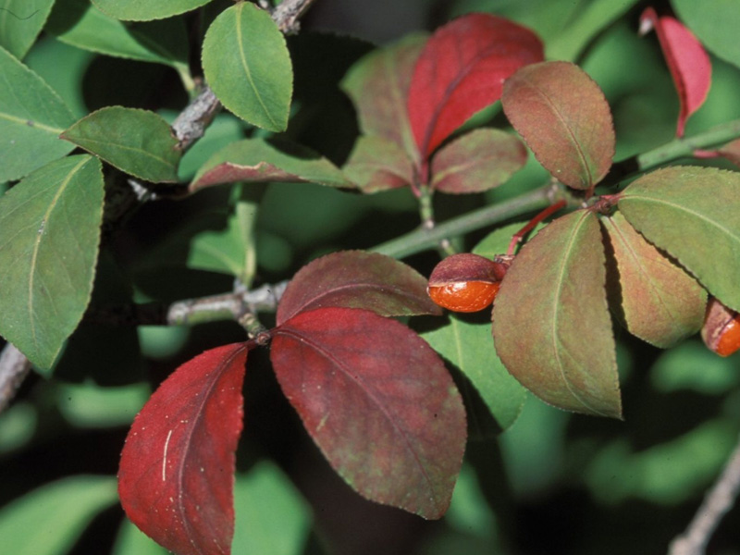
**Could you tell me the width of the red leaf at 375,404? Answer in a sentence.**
The estimated width of the red leaf at 375,404 is 1.7 centimeters.

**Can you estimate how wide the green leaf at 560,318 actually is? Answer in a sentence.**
The green leaf at 560,318 is approximately 1.3 centimeters in width.

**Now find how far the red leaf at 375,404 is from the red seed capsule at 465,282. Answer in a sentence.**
The distance from the red seed capsule at 465,282 to the red leaf at 375,404 is 1.9 centimeters.

